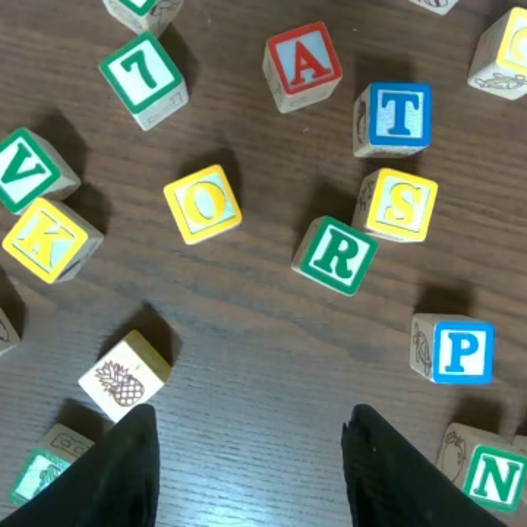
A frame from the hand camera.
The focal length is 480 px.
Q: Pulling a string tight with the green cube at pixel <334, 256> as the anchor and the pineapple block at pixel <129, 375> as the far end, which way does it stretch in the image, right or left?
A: left
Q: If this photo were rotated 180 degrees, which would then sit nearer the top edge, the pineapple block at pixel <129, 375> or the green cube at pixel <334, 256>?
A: the pineapple block
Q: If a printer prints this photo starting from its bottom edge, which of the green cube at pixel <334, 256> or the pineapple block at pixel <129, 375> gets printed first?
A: the pineapple block
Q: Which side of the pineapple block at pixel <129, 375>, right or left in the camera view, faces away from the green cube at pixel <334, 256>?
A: left
